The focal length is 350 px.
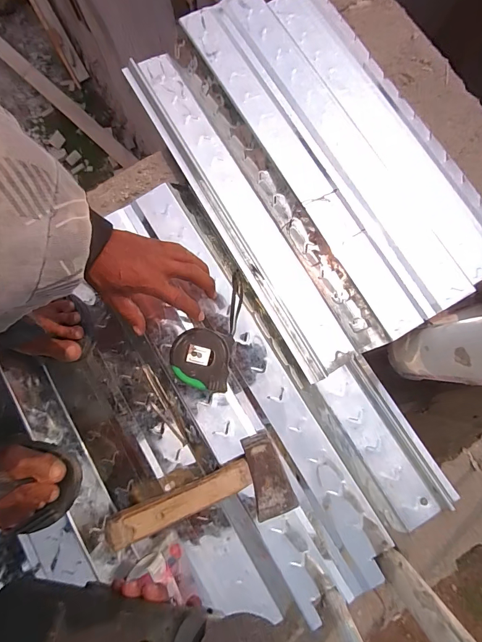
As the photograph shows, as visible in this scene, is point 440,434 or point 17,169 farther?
point 440,434

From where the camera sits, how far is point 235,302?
0.500 meters

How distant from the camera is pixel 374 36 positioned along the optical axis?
0.594 meters

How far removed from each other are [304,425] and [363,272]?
0.222 meters

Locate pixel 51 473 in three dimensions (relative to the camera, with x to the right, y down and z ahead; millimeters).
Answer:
(-241, 191, 450)

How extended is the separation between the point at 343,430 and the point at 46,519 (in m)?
0.407

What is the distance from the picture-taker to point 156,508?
444mm

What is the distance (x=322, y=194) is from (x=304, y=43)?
30.4cm

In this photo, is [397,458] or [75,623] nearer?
[75,623]

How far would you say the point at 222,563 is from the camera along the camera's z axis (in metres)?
0.508

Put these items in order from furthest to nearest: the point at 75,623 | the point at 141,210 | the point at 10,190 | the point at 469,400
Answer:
1. the point at 469,400
2. the point at 141,210
3. the point at 75,623
4. the point at 10,190

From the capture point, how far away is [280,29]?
1.739 ft

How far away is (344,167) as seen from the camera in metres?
0.512

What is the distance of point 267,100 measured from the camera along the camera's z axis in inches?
20.28

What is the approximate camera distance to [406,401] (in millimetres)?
698

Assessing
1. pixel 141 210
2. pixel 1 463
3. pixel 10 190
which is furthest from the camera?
pixel 141 210

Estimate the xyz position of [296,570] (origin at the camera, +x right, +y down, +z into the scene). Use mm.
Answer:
(67, 303, 459)

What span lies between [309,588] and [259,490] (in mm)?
129

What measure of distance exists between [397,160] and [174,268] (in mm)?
390

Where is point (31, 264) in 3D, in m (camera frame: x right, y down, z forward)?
(-0.085, -0.023, 0.138)

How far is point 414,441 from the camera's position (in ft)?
1.724

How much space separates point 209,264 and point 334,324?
0.205 meters

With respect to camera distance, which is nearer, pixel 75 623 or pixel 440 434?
pixel 75 623
